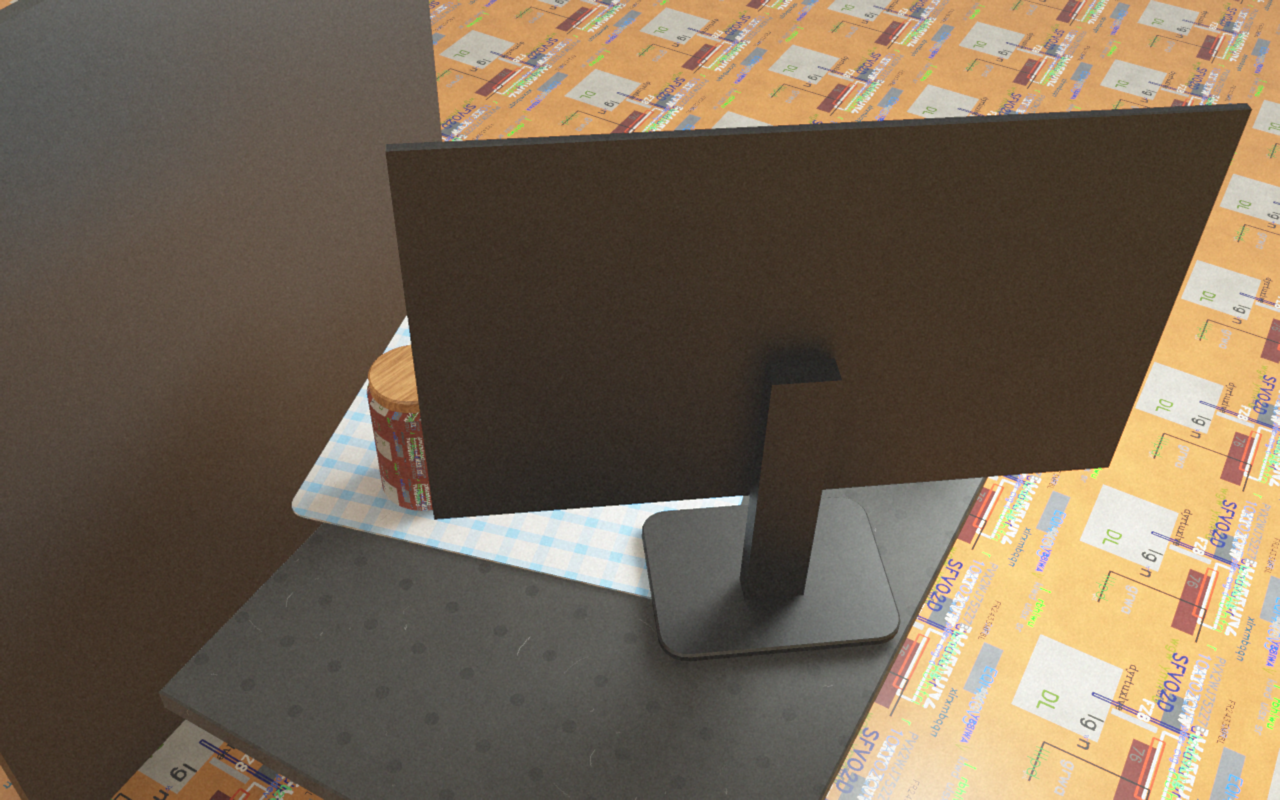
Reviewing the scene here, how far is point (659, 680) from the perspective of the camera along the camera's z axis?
114.8 cm

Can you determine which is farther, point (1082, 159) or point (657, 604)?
point (657, 604)

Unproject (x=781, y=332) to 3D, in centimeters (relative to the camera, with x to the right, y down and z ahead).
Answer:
(10.8, -5.2, 100.7)

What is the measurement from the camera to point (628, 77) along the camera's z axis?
3.05 meters

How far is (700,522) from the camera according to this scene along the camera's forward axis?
1.26m

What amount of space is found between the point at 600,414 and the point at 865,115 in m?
2.09

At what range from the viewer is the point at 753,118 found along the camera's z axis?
2.94m

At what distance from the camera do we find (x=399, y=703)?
3.694ft

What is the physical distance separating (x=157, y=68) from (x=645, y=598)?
729 millimetres

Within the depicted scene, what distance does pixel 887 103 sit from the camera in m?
2.99

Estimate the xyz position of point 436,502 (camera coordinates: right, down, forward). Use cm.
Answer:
(-16.9, 8.5, 109.4)

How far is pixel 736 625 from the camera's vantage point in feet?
3.86

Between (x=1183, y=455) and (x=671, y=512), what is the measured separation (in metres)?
1.30

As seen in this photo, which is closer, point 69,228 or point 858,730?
point 858,730

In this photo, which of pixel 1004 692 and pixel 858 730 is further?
pixel 1004 692

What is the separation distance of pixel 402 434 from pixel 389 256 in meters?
0.70

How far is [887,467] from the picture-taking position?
1.13 m
